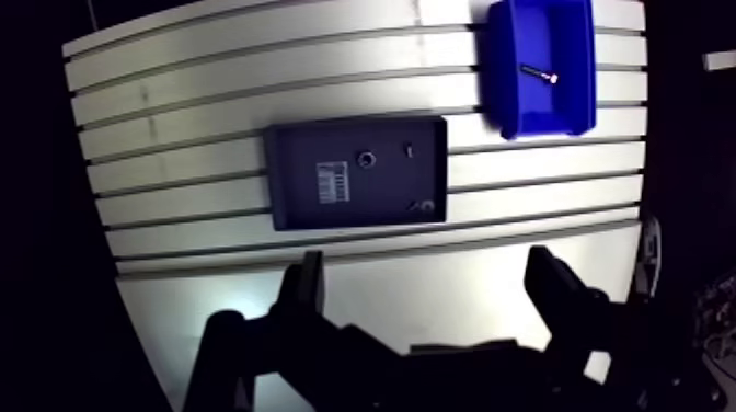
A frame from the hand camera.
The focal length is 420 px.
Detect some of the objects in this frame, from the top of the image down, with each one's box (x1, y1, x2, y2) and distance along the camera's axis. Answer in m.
- blue plastic bin: [481, 0, 596, 139]; 0.443 m
- small metal screw: [520, 65, 559, 84]; 0.452 m
- blue plastic bin: [264, 116, 448, 231]; 0.505 m
- small metal screw: [357, 151, 377, 169]; 0.497 m

